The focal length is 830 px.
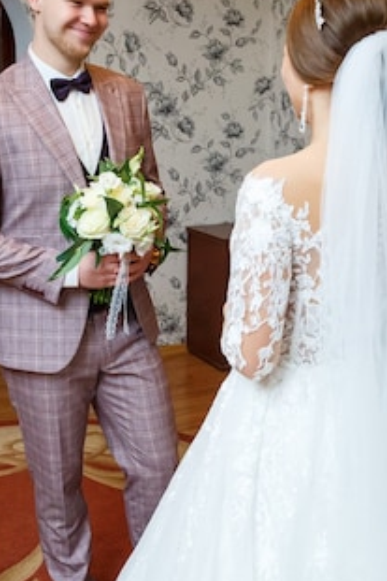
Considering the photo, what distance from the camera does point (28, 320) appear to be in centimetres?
199

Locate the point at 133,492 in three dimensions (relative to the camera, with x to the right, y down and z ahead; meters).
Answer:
(-0.16, 0.53, 2.17)

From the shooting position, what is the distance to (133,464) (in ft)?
7.02

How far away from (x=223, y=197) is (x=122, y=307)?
3050mm

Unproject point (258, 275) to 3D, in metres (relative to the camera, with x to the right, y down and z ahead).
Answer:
(0.11, -0.02, 1.36)

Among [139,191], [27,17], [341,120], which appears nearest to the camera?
[341,120]

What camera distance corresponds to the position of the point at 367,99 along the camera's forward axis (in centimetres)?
131

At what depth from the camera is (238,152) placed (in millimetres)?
5006

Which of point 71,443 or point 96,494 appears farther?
point 96,494

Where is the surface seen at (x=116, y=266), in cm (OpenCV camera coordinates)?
(-18, -6, 193)

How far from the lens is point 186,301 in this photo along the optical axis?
198 inches

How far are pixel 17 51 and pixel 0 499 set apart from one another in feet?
8.48

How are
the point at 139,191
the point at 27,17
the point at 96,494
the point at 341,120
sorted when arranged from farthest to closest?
the point at 27,17
the point at 96,494
the point at 139,191
the point at 341,120

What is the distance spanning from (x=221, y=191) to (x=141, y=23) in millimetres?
1077

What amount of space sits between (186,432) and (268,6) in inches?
103

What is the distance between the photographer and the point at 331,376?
1429mm

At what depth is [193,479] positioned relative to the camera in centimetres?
161

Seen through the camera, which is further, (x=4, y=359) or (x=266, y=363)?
(x=4, y=359)

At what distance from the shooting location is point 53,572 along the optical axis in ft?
7.17

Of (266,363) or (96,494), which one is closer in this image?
(266,363)

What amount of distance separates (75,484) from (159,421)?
0.90 ft

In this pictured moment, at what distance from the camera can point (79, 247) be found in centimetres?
184

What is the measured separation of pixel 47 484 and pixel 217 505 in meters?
0.70
